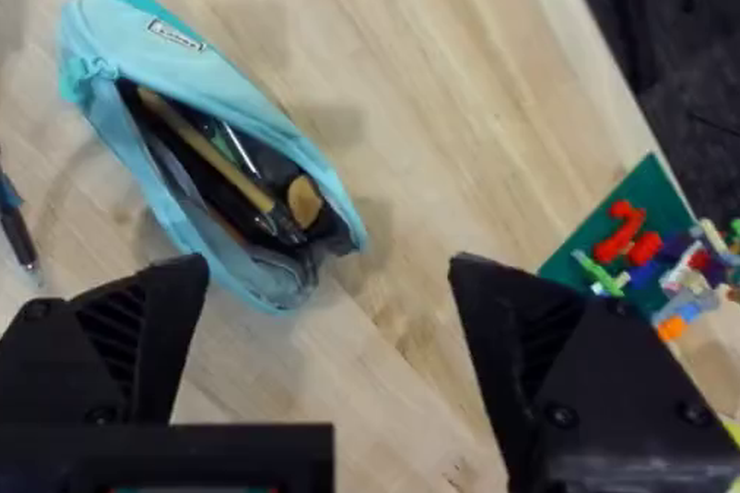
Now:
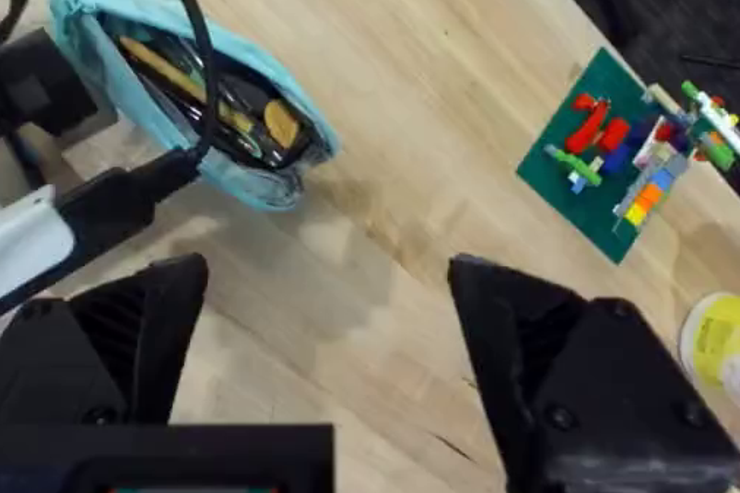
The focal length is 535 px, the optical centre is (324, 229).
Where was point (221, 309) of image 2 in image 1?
[204, 386]
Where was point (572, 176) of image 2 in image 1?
[595, 286]
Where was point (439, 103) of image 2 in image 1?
[474, 190]
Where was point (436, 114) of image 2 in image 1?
[469, 202]
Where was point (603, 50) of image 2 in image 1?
[652, 156]
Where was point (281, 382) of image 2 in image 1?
hidden
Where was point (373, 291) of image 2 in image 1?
[369, 380]
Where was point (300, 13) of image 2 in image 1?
[344, 74]
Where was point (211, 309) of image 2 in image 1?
[195, 383]
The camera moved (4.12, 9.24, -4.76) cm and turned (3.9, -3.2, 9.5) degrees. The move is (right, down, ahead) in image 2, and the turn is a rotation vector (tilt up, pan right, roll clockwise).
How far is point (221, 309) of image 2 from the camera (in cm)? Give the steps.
In image 1: (204, 386)
Lens distortion: small
With the camera's turn undone = (204, 386) rotated by (-3.9, 3.2, -9.5) degrees = (263, 440)
Shift in y = 440 - 309 = 131 px
Pixels from centre = 440 - 229 = 211 px
Depth = (focal length · move down - pixels from centre · move ahead) / shift = (535 · 9.24 - 211 · (-4.76)) / 131 = (4943.4 - (-1004.36)) / 131 = 5947.76 / 131 = 45.4 cm
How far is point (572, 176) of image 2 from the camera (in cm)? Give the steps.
In image 1: (595, 286)
Lens distortion: small
With the camera's turn undone = (595, 286) rotated by (-3.9, 3.2, -9.5) degrees = (645, 275)
Shift in y = 275 - 176 = 99 px
Pixels from centre = 275 - 229 = 46 px
Depth = (focal length · move down - pixels from centre · move ahead) / shift = (535 · 9.24 - 46 · (-4.76)) / 99 = (4943.4 - (-218.96)) / 99 = 5162.36 / 99 = 52.1 cm
